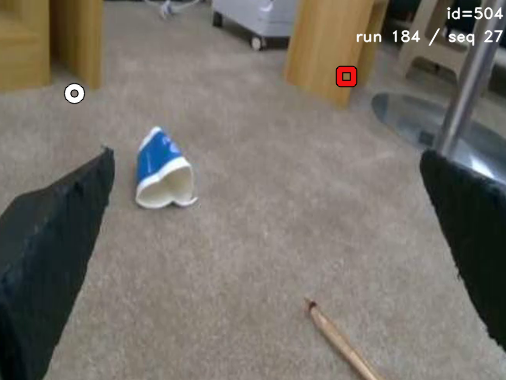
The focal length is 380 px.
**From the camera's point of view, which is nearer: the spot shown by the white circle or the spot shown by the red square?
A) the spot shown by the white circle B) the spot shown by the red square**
A) the spot shown by the white circle

